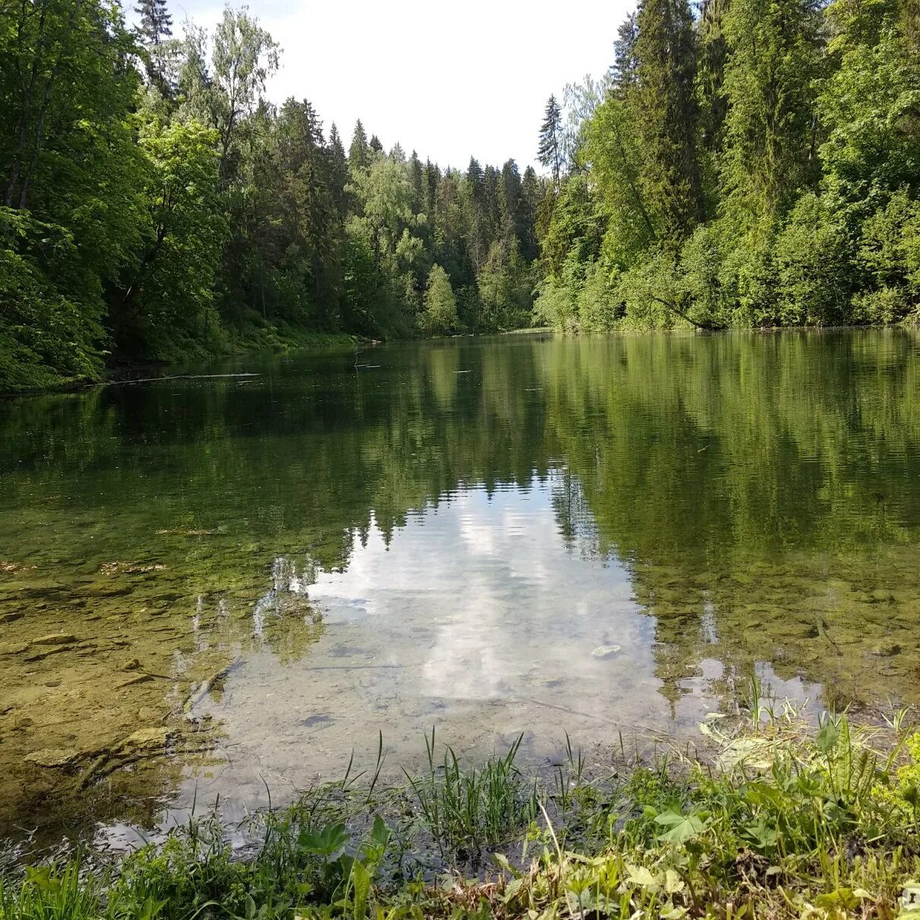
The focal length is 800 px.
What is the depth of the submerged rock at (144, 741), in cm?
345.9
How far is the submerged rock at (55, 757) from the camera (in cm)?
333.0
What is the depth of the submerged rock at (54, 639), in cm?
471.5
